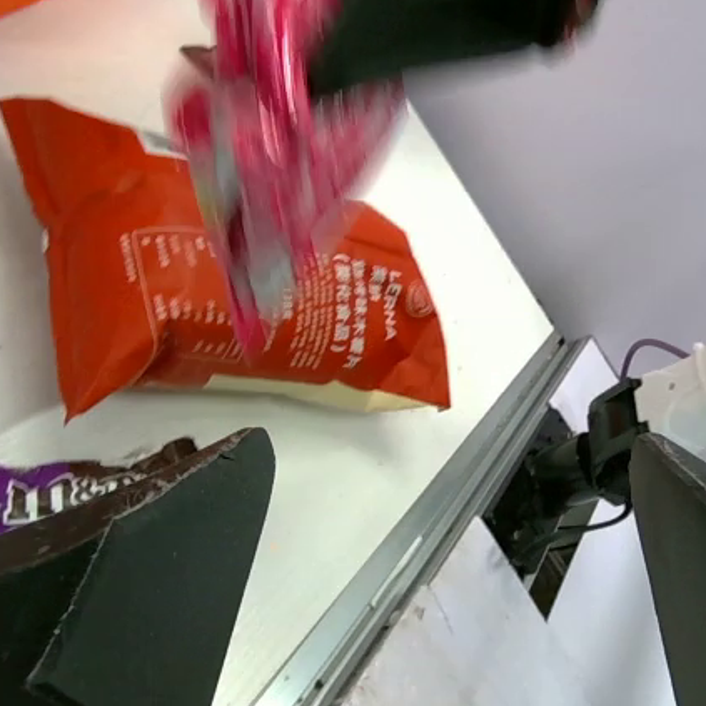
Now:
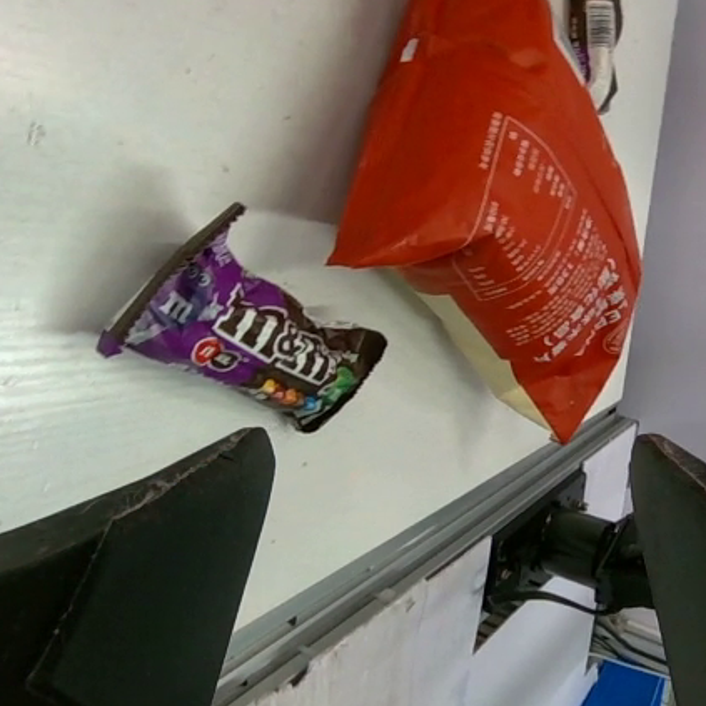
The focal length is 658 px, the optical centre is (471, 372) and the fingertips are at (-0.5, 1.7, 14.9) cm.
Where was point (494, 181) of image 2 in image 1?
[148, 281]
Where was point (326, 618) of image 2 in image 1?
[348, 665]
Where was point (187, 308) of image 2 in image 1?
out of view
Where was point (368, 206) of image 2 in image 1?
[68, 365]
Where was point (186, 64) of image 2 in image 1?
out of view
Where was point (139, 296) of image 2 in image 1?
out of view
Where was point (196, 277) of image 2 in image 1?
out of view
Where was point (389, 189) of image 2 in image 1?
[75, 343]
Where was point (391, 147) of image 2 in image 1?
[65, 314]
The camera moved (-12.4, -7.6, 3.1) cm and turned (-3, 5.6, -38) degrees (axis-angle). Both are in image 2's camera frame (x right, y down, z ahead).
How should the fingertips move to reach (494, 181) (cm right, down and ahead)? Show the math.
Match in image 1: (148, 281)
Lens distortion: small
Without the rotation = (148, 281) rotated by (3, -5.6, 38) degrees = (210, 29)
Parallax in x = 210 − 494 = -284 px
Pixels from centre = 210 − 471 = -261 px
Depth = (focal length × move right − pixels from centre × move ahead) / parallax = (658 × (-12.4) − (-261) × 3.1) / (-284) = (-8159.2 − (-809.1)) / (-284) = -7350.1 / (-284) = 25.9 cm
Right of the camera = (x − centre x) × depth / focal length = (494 − 471) × 25.9 / 658 = 0.9 cm
Down from the camera = (y − centre y) × depth / focal length = (181 − 372) × 25.9 / 658 = -7.5 cm
Offset = (right, down, depth) − fingertips = (0.9, -7.5, 25.9) − (-0.5, 1.7, 14.9) = (1.4, -9.2, 11.0) cm
If I closed now, would that point be between the fingertips? no
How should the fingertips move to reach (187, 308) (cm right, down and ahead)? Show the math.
Match in image 1: out of view, so can't triangulate
Depth ≈ 20.9 cm
Right of the camera = (x − centre x) × depth / focal length = (187 − 471) × 20.9 / 658 = -9.0 cm
Down from the camera = (y − centre y) × depth / focal length = (308 − 372) × 20.9 / 658 = -2.0 cm
Offset = (right, down, depth) − fingertips = (-9.0, -2.0, 20.9) − (-0.5, 1.7, 14.9) = (-8.5, -3.7, 6.0) cm
If I closed now, would that point be between the fingertips? no
